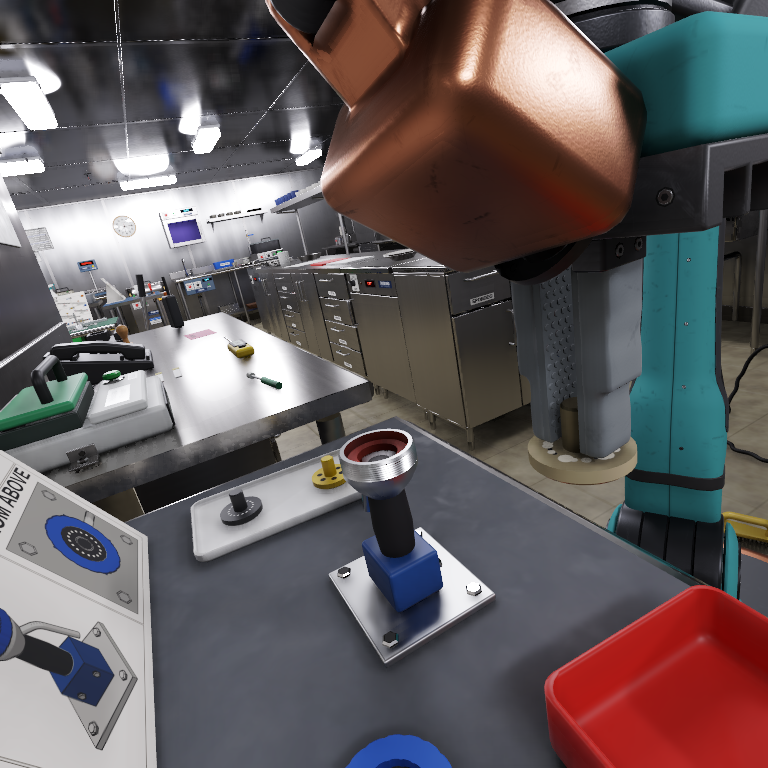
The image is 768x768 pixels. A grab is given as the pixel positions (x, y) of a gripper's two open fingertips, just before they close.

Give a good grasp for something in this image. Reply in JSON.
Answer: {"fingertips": [[335, 507], [428, 465]]}

